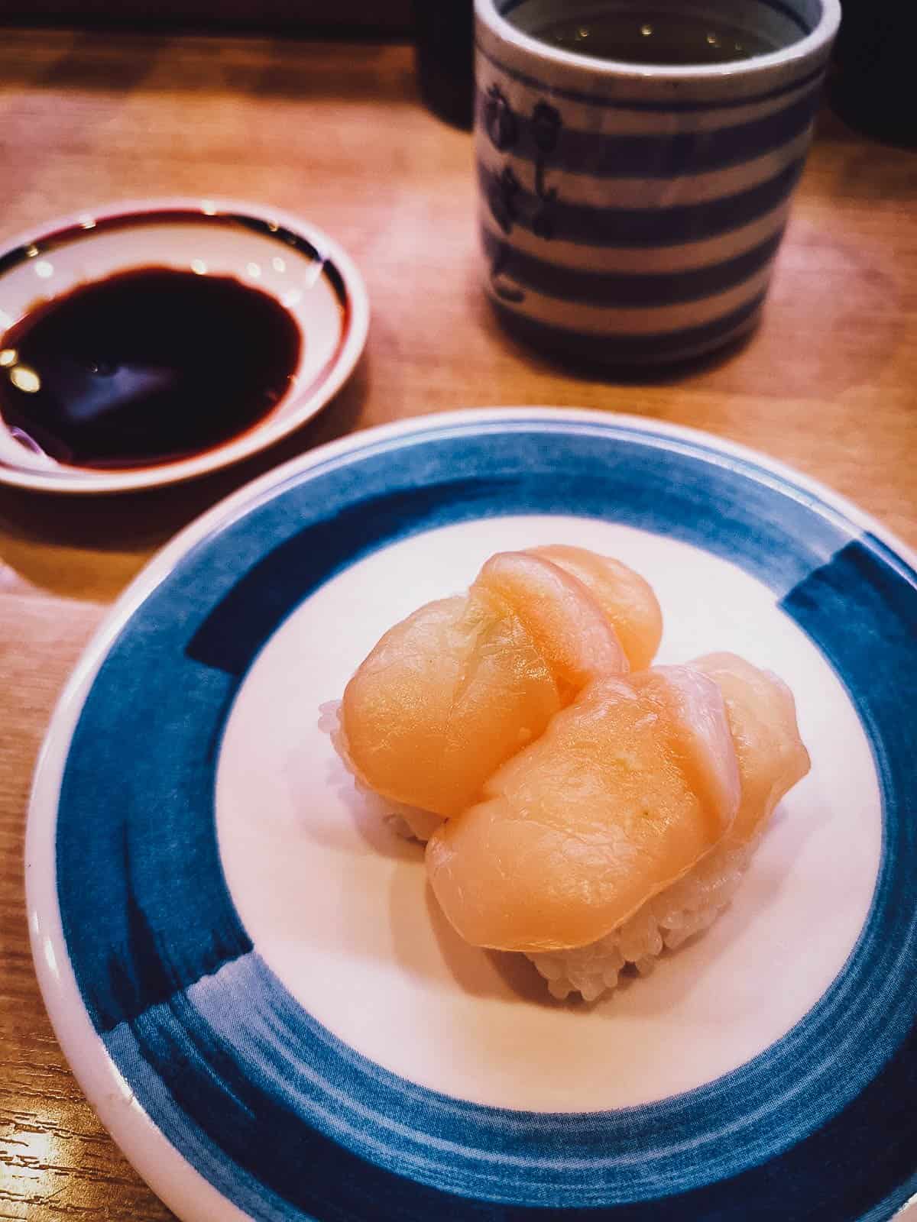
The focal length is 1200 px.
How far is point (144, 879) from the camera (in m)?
0.20
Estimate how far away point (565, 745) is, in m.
0.20
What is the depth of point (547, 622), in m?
0.21
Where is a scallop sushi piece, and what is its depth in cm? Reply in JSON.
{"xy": [621, 822], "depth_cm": 18.8}
